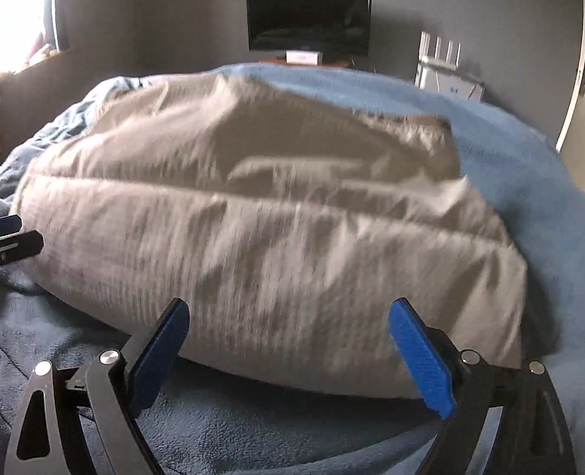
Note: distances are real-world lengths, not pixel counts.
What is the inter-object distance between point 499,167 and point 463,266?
26.7 centimetres

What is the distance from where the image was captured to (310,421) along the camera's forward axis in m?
0.153

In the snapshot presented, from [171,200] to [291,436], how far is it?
173 millimetres

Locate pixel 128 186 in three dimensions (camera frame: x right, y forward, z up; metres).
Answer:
(-0.109, 0.152, 0.034)

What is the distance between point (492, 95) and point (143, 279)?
1858mm

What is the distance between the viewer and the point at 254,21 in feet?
3.887

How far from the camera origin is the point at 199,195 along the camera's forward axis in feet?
0.478

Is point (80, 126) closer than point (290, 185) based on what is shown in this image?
No

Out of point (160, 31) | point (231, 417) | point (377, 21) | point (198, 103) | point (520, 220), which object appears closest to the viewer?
point (231, 417)

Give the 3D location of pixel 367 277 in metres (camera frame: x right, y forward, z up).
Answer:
(0.039, 0.135, -0.021)

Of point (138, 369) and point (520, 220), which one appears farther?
point (520, 220)

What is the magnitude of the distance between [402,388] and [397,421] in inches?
2.05

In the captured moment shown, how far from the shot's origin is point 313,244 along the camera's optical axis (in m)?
0.139

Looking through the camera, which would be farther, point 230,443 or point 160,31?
point 160,31

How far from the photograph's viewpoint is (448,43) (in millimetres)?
1019

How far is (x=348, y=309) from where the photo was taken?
0.130 meters

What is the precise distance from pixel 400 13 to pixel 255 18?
2.767ft

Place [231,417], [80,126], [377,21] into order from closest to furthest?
[231,417]
[80,126]
[377,21]

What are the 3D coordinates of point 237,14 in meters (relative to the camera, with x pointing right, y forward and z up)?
(-0.363, 1.273, 1.458)

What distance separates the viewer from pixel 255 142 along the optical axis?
0.543ft

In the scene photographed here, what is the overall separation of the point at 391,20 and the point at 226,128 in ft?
5.223

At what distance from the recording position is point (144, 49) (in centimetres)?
153.3

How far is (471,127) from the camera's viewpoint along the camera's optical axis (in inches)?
16.34
